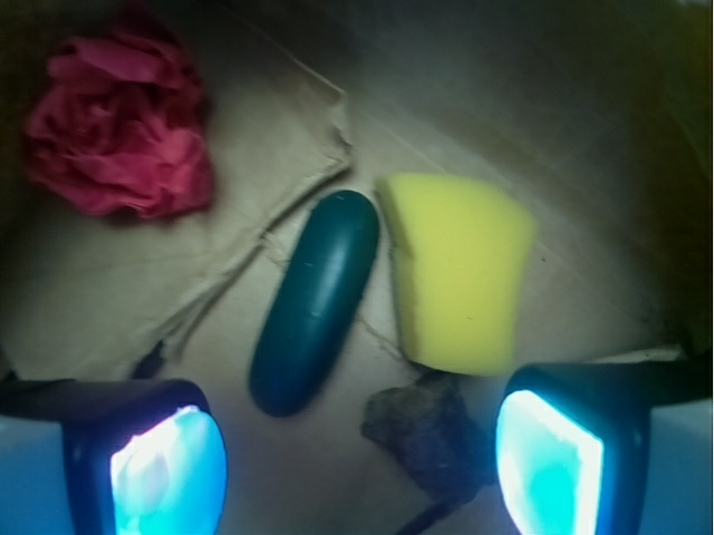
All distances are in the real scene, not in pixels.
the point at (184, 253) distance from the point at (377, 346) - 7.5 cm
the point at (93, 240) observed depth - 13.2 cm
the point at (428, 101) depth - 12.7 cm
